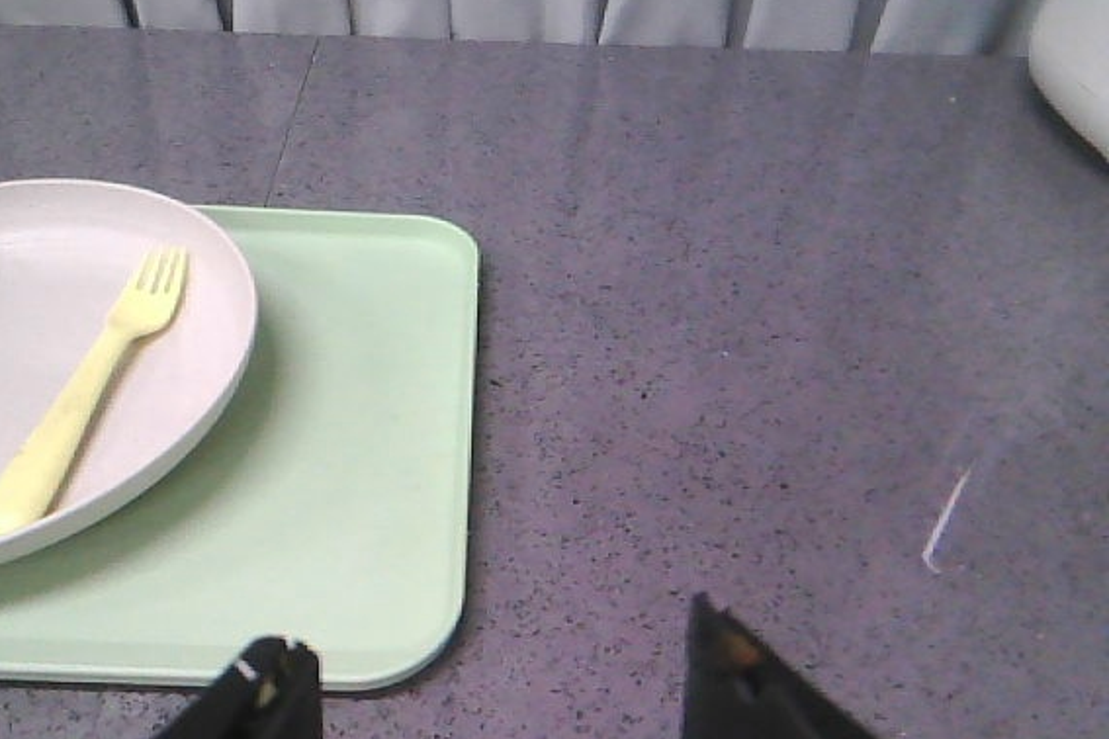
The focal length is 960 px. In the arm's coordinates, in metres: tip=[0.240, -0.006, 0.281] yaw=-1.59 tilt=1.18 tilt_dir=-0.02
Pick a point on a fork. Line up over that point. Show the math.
Fork: at (77, 397)
Going straight down, the gripper lands: below the image
Offset right in the image ≈ -0.166 m
Offset up in the image ≈ 0.233 m
Image right, in the arm's axes = (cos(yaw), sin(yaw)) = (cos(-1.59), sin(-1.59)) = (-0.019, -1.000)
Image up, in the arm's axes = (-sin(yaw), cos(yaw)) = (1.000, -0.019)
Move = offset right × image right + offset up × image up = -0.166 × (-0.019, -1.000) + 0.233 × (1.000, -0.019) = (0.236, 0.162) m
Target = tip + move = (0.240, -0.006) + (0.236, 0.162) = (0.476, 0.156) m
Length of the move = √(0.236² + 0.162²) = 0.286 m
Lined up before moving (within 0.02 m)? 0.286 ≥ 0.02, so no
